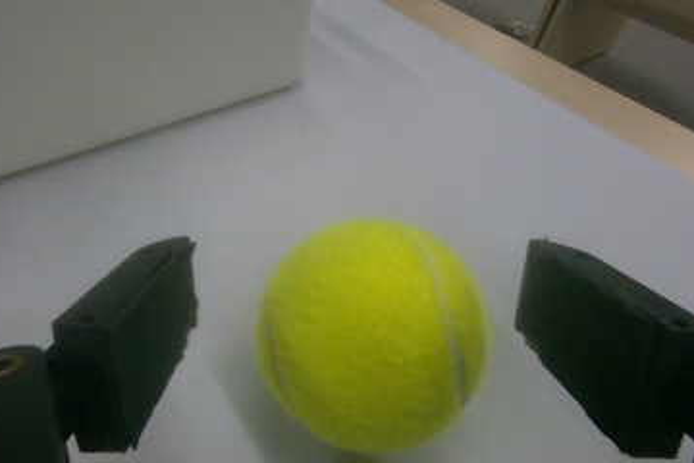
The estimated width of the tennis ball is 60 mm.
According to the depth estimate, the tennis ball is 97 mm from the camera.
